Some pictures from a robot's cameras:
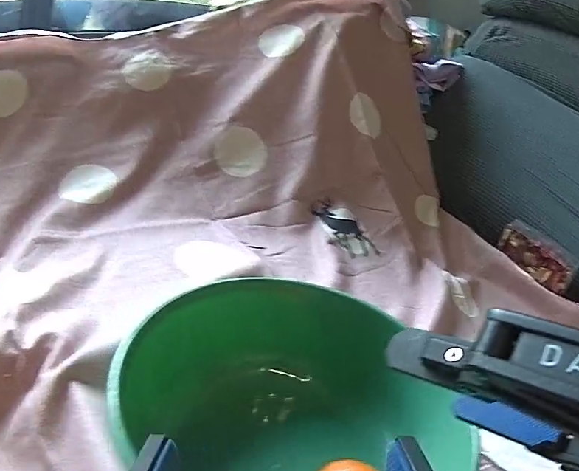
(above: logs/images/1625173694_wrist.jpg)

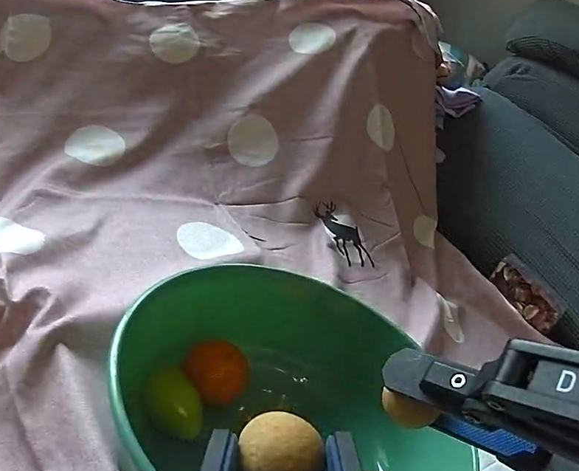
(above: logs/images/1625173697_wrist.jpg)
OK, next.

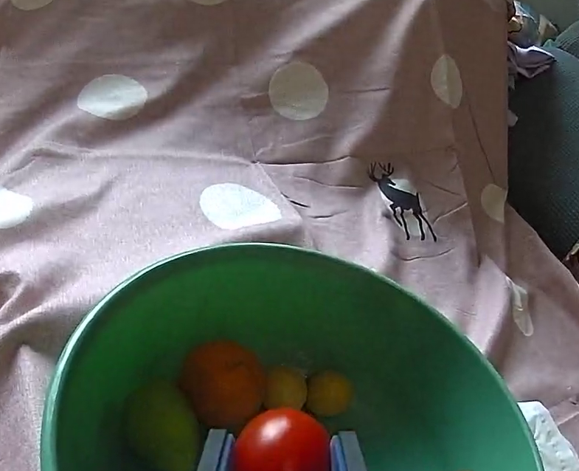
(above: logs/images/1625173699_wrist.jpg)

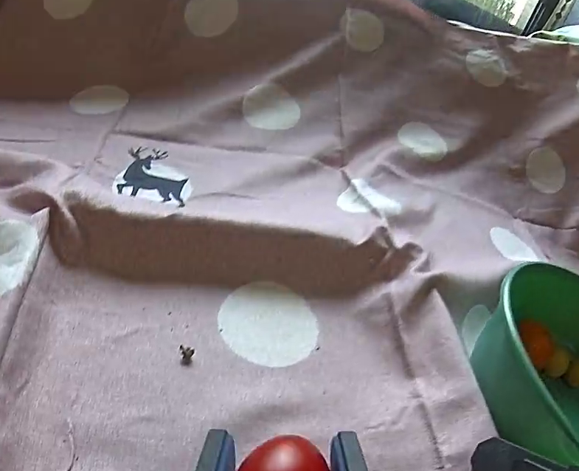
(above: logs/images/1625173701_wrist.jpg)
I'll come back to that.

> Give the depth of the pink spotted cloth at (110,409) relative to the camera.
The camera is separated from the pink spotted cloth at (110,409) by 8.3 inches.
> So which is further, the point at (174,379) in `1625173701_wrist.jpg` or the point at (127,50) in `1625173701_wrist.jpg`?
Seen from the camera, of the point at (174,379) in `1625173701_wrist.jpg` and the point at (127,50) in `1625173701_wrist.jpg` the further one is the point at (127,50) in `1625173701_wrist.jpg`.
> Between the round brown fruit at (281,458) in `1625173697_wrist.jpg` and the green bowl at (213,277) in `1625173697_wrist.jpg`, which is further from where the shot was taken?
Of the green bowl at (213,277) in `1625173697_wrist.jpg` and the round brown fruit at (281,458) in `1625173697_wrist.jpg`, the more remote from the camera is the green bowl.
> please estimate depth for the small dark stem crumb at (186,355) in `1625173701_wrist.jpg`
The small dark stem crumb at (186,355) in `1625173701_wrist.jpg` sits 9.8 inches from the camera.
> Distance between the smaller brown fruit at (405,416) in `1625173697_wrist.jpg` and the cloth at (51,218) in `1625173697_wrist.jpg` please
The 3D distance between the smaller brown fruit at (405,416) in `1625173697_wrist.jpg` and the cloth at (51,218) in `1625173697_wrist.jpg` comes to 13.1 inches.
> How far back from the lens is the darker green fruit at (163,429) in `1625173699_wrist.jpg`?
The distance from the camera to the darker green fruit at (163,429) in `1625173699_wrist.jpg` is 6.8 inches.
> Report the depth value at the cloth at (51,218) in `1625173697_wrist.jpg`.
Seen from the camera, the cloth at (51,218) in `1625173697_wrist.jpg` lies at a depth of 14.2 inches.
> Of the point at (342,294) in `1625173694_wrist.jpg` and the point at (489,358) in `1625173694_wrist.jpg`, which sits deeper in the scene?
Of the point at (342,294) in `1625173694_wrist.jpg` and the point at (489,358) in `1625173694_wrist.jpg`, the one sitting further away is the point at (342,294) in `1625173694_wrist.jpg`.
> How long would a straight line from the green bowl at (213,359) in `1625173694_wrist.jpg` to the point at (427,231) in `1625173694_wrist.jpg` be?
The segment joining the green bowl at (213,359) in `1625173694_wrist.jpg` and the point at (427,231) in `1625173694_wrist.jpg` has a length of 17.1 inches.
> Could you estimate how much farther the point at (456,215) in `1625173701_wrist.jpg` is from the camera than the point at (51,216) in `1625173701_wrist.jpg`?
Measured from the camera, the point at (456,215) in `1625173701_wrist.jpg` sits behind the point at (51,216) in `1625173701_wrist.jpg` by 8.4 inches.
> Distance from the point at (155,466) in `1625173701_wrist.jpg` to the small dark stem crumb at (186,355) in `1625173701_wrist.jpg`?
A string stretched from the small dark stem crumb at (186,355) in `1625173701_wrist.jpg` to the point at (155,466) in `1625173701_wrist.jpg` would measure 2.8 inches.
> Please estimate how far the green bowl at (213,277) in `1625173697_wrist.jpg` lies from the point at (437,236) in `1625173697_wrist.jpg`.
Between the green bowl at (213,277) in `1625173697_wrist.jpg` and the point at (437,236) in `1625173697_wrist.jpg`, the distance is 19.6 inches.
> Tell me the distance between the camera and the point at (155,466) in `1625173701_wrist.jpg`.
The distance between the camera and the point at (155,466) in `1625173701_wrist.jpg` comes out to 7.6 inches.
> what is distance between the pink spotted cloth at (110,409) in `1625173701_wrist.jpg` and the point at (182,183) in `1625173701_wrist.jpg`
Between the pink spotted cloth at (110,409) in `1625173701_wrist.jpg` and the point at (182,183) in `1625173701_wrist.jpg`, the distance is 8.8 inches.
